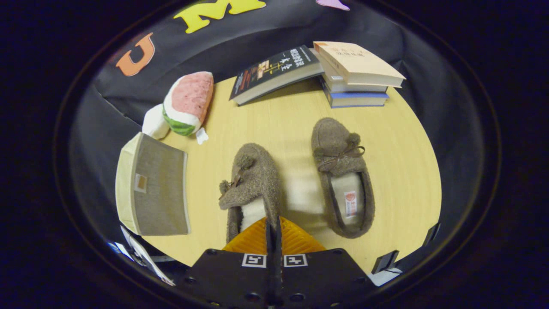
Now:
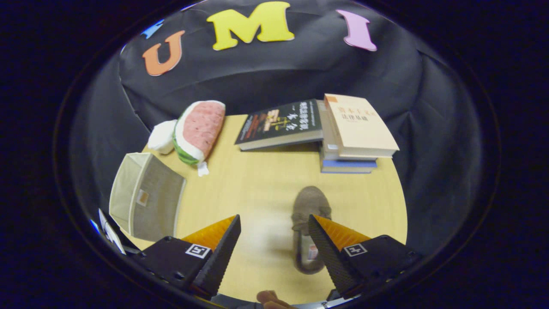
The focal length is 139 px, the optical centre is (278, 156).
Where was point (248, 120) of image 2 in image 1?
[239, 77]
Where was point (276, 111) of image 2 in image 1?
[266, 62]
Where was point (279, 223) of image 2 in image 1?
[298, 174]
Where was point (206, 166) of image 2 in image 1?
[204, 132]
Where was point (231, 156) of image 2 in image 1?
[229, 114]
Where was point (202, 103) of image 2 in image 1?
[187, 76]
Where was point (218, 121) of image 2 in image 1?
[208, 86]
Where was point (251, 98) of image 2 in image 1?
[237, 61]
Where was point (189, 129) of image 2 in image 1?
[178, 99]
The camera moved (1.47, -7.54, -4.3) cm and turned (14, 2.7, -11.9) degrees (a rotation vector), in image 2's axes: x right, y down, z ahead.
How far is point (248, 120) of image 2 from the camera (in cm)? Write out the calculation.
In image 1: (239, 77)
Lens distortion: too large to triangulate
Estimated depth ≈ 48.2 cm
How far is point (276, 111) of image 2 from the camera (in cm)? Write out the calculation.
In image 1: (266, 62)
Lens distortion: too large to triangulate
Estimated depth ≈ 44.5 cm
